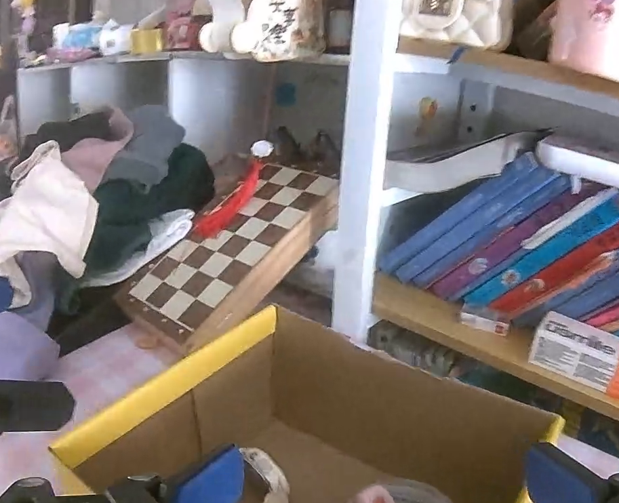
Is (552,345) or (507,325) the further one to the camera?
(507,325)

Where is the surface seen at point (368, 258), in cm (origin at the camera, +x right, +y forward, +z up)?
(6.3, 54.3, -0.7)

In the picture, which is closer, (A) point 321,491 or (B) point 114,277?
(A) point 321,491

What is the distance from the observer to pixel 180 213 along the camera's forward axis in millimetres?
647

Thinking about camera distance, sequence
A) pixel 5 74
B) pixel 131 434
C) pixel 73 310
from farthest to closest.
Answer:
1. pixel 5 74
2. pixel 73 310
3. pixel 131 434

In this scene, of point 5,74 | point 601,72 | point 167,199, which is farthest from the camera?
point 5,74

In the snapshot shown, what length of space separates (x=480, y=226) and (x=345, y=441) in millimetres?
278

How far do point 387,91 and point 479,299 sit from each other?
25.2 cm

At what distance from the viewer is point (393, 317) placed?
22.04 inches

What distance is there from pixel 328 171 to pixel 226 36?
214mm

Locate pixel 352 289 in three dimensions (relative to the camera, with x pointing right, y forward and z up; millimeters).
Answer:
(47, 561, -42)

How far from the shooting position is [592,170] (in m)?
0.333

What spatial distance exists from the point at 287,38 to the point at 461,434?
44.5 centimetres

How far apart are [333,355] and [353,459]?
0.330 feet

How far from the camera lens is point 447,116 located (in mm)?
677

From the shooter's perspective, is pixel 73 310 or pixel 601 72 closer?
pixel 601 72

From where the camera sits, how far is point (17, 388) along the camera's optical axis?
0.479 feet

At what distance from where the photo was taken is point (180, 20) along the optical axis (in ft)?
2.437

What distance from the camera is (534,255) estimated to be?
19.49 inches

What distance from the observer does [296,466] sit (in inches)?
15.58

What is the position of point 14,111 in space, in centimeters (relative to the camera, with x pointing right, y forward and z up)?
(-133.1, 194.0, 66.7)

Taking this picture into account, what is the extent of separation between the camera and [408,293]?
59.2cm

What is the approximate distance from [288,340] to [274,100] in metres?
0.656
